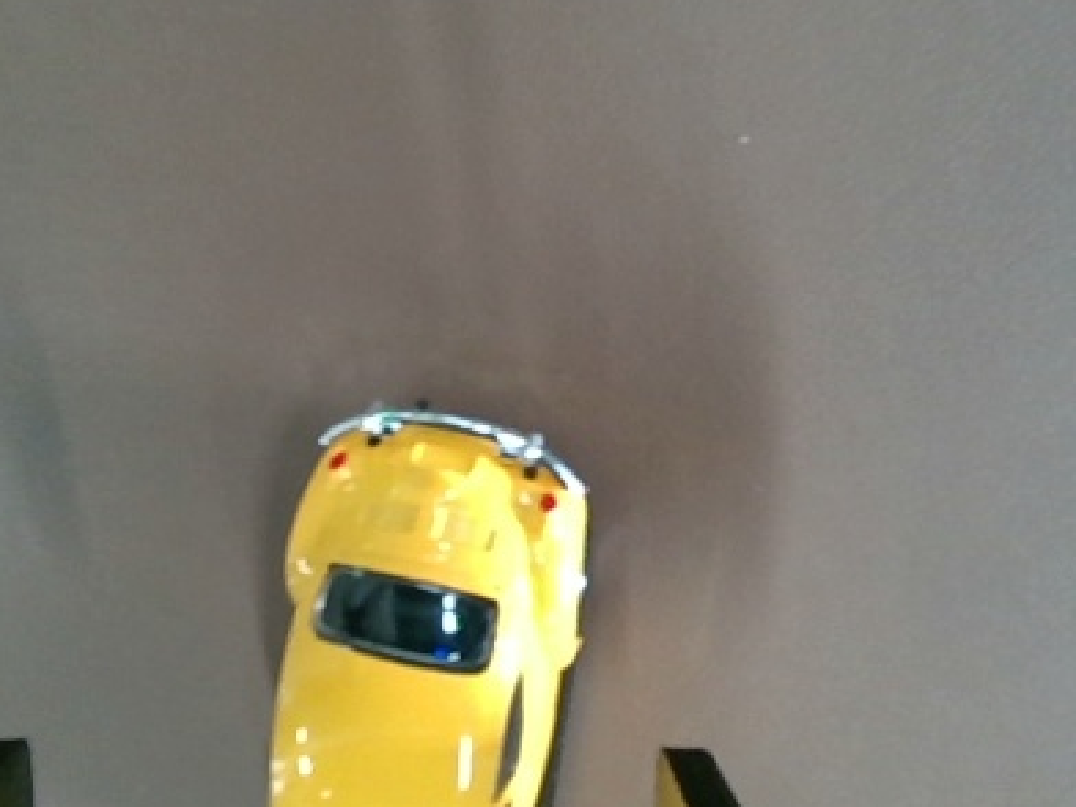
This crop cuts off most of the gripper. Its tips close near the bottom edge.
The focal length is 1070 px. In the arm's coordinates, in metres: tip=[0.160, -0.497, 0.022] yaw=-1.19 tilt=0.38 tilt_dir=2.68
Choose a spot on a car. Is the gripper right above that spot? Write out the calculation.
Car: at (418, 706)
Where the gripper would land: (353, 772)
Gap right in the image ≈ 0.012 m
Gap up in the image ≈ 0.018 m
Image right, in the arm's axes = (cos(yaw), sin(yaw)) = (cos(-1.19), sin(-1.19)) = (0.372, -0.928)
Image up, in the arm's axes = (-sin(yaw), cos(yaw)) = (0.928, 0.372)
Move = gap right × image right + gap up × image up = 0.012 × (0.372, -0.928) + 0.018 × (0.928, 0.372) = (0.021, -0.004) m
New position = tip + move = (0.160, -0.497) + (0.021, -0.004) = (0.181, -0.501) m
Length of the move = √(0.021² + (-0.004)²) = 0.021 m
Lined up (within 0.02 m)? 0.021 ≥ 0.02, so no
